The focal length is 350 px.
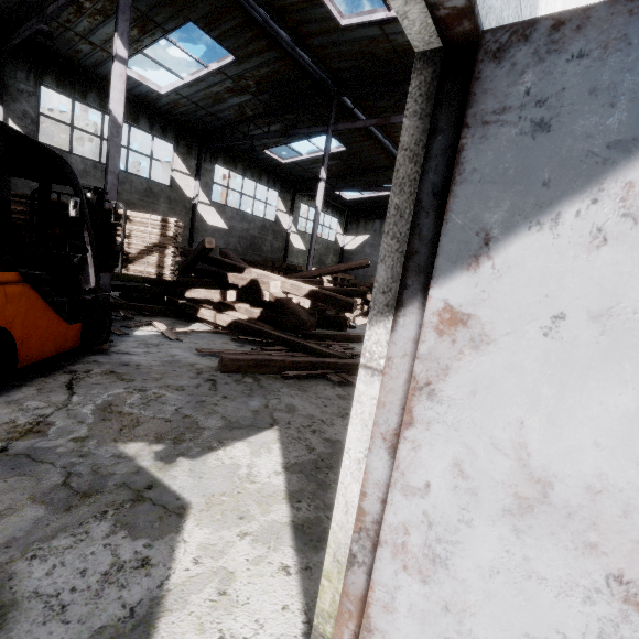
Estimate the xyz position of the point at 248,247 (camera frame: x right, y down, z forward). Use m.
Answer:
(-4.55, -4.54, 22.42)

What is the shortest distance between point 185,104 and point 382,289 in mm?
18071

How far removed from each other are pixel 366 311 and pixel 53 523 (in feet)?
47.3

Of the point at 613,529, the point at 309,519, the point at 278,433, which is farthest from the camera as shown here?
the point at 278,433

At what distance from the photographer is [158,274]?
5556mm

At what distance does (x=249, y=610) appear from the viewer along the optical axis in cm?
150

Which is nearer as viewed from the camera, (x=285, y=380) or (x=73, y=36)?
(x=285, y=380)

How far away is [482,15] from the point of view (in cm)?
97

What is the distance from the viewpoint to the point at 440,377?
3.37ft

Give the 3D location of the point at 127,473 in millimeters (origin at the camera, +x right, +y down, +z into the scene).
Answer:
(-1292, 1035, 2290)

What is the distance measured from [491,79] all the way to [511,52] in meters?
0.07

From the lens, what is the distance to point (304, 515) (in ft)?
7.16

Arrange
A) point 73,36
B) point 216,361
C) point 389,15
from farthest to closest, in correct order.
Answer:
point 73,36 > point 389,15 > point 216,361

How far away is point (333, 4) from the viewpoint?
9.63m

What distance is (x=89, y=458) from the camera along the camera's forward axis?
7.79 feet

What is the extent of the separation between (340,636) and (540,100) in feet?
5.86

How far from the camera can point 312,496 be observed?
2.39 meters

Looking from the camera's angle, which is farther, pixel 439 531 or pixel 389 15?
pixel 389 15

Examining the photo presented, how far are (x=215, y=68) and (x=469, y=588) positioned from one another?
16019 mm

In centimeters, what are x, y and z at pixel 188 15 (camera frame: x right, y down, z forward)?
(-389, -898, 1060)

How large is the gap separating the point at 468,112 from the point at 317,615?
5.90 ft

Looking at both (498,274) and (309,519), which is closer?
(498,274)

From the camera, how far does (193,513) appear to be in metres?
2.02
